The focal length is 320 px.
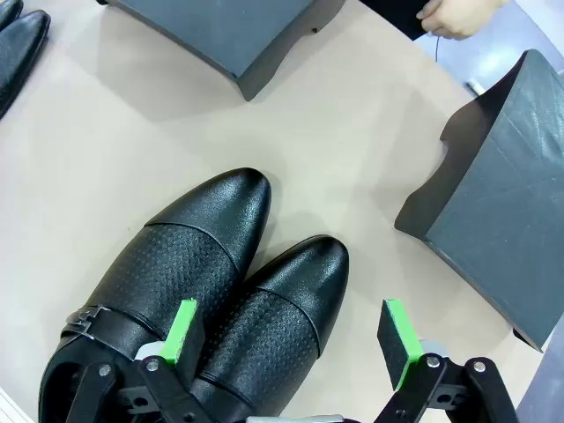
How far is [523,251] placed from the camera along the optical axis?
22.5cm

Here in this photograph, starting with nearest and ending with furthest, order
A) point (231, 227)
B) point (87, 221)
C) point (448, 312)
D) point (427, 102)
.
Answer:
point (231, 227), point (87, 221), point (448, 312), point (427, 102)

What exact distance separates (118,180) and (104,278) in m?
0.09

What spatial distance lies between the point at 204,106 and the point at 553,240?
353 millimetres

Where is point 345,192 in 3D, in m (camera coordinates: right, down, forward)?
(0.056, -0.022, 0.280)

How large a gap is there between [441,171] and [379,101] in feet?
0.31

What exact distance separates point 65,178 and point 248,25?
203mm

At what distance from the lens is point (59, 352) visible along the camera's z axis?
0.15 m

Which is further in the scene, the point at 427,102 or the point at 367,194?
the point at 427,102

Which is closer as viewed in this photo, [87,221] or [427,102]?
[87,221]

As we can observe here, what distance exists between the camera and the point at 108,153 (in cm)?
25.0

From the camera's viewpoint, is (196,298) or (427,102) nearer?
(196,298)

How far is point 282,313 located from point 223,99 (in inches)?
7.54

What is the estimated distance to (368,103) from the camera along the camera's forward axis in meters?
0.30

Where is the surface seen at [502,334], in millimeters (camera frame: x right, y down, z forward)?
(254, 135, 290)

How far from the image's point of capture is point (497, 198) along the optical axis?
0.22 meters

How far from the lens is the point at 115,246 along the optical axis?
9.47 inches

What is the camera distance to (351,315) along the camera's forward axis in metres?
0.27

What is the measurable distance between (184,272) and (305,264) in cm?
8.5

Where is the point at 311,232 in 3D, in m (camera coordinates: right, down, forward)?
(0.024, 0.012, 0.270)

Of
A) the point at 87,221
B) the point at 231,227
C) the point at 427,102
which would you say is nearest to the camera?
the point at 231,227

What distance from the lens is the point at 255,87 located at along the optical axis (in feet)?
0.86

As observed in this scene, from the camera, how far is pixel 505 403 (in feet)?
0.23
